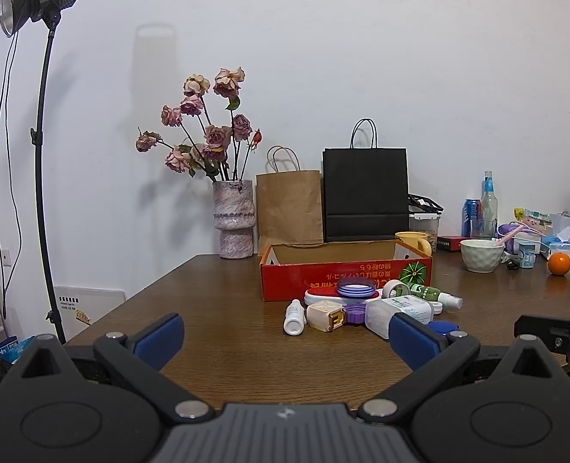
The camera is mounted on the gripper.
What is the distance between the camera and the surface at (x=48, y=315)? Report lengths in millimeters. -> Around 810 millimeters.
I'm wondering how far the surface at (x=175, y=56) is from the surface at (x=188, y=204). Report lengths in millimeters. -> Around 573 millimeters.
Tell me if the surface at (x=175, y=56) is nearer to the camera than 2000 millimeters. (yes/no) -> Yes.
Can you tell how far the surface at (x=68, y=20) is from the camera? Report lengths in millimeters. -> Around 1030 millimeters.
